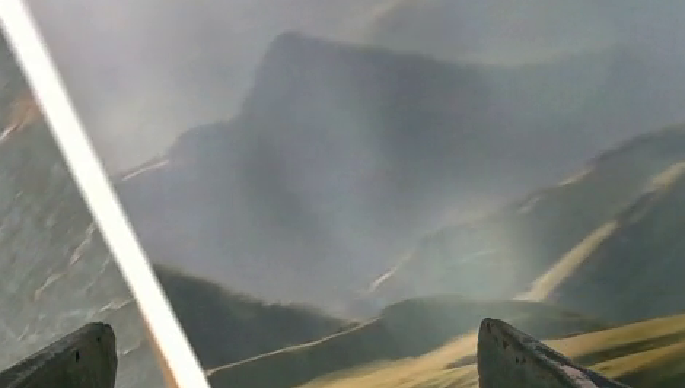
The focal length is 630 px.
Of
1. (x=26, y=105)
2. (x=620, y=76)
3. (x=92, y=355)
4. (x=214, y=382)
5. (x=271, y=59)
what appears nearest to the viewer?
(x=92, y=355)

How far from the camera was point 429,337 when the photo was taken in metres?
0.220

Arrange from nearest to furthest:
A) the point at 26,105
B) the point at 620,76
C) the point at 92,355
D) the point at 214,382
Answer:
the point at 92,355 < the point at 620,76 < the point at 26,105 < the point at 214,382

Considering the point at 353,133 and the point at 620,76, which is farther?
the point at 353,133

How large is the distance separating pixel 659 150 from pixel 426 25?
0.074 metres

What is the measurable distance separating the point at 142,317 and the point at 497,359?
0.541 feet

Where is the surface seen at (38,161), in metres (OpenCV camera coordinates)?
(-0.116, -0.013, 0.236)

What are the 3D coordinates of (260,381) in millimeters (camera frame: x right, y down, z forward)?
(-33, 75, 244)

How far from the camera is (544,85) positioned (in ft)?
0.606

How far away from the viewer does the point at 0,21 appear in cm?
21.9

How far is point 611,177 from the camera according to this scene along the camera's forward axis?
18.9 cm

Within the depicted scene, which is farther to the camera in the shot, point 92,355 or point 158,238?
point 158,238

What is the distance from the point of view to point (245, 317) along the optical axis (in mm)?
235

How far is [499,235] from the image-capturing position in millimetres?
202

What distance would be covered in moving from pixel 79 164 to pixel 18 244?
5.5 cm

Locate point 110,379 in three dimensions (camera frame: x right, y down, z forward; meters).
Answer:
(-0.053, 0.043, 0.138)

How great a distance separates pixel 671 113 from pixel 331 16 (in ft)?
0.323

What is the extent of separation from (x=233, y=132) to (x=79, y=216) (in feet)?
0.257

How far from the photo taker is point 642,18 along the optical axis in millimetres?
174

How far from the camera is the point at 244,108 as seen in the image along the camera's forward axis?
0.207 meters

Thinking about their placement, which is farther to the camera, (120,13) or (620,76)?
(120,13)

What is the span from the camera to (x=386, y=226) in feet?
0.688

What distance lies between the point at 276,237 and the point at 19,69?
111mm
